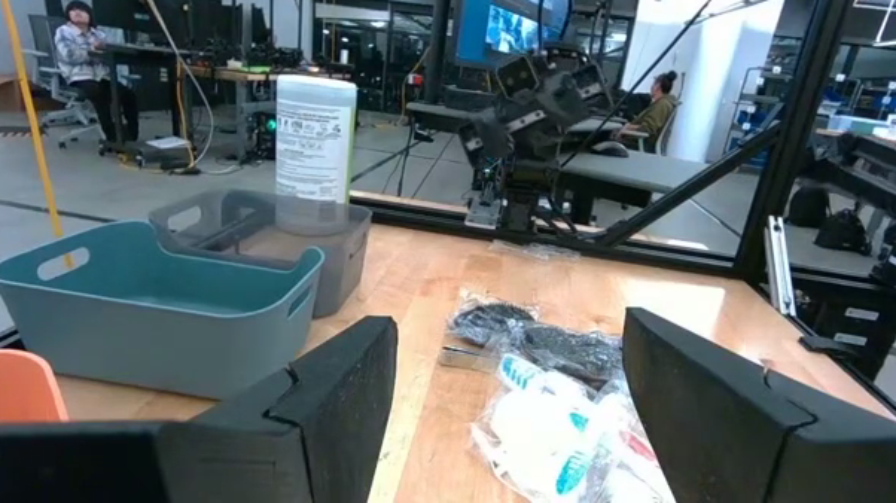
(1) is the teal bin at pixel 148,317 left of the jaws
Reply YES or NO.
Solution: YES
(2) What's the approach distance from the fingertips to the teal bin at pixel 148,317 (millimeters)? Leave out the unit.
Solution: 174
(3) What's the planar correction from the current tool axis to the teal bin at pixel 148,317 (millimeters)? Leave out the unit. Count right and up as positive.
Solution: (-213, -96)
